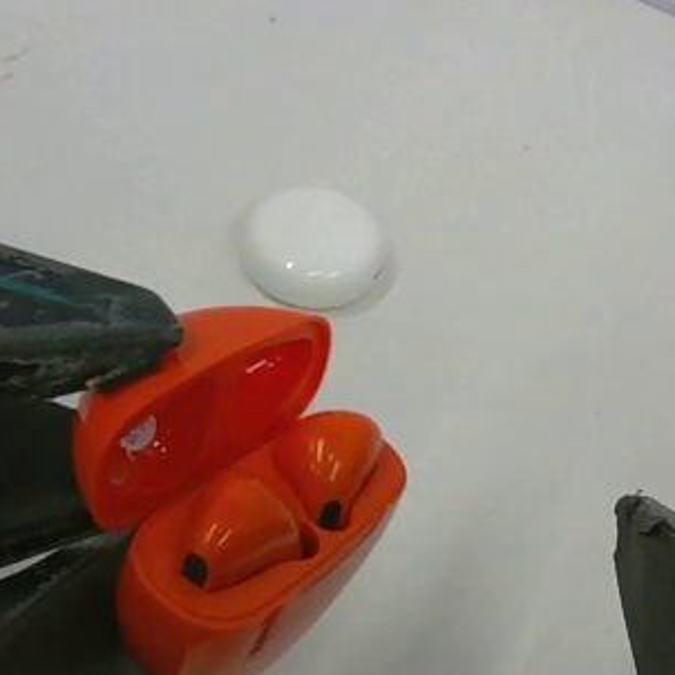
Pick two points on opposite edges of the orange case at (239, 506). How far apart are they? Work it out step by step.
Physical size ≈ 4.0 cm
Edges: (163, 363), (305, 630)
Apparent size = √((305 − 163)² + (630 − 363)²) = 302 px
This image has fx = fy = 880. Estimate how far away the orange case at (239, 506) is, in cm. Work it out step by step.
Distance = focal length × physical size ÷ apparent size = 880 × 4.0 ÷ 302 = 11.7 cm
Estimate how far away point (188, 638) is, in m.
0.10
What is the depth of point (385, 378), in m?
0.29
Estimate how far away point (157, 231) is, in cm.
30.8
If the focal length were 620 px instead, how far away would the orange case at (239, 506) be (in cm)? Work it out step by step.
Distance = focal length × physical size ÷ apparent size = 620 × 4.0 ÷ 302 = 8.2 cm
